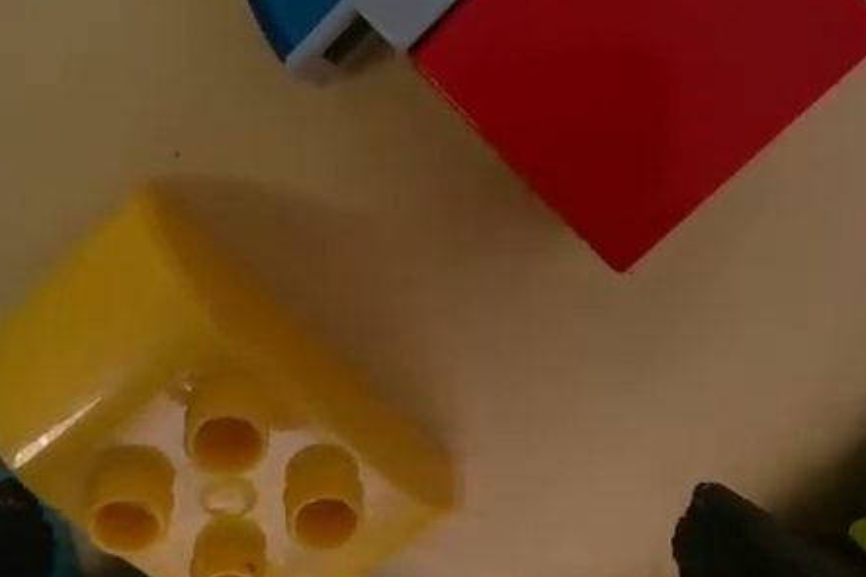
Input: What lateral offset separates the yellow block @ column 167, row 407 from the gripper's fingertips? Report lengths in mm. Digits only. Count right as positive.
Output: -22
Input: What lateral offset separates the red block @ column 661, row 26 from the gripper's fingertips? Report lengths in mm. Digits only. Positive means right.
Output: 29
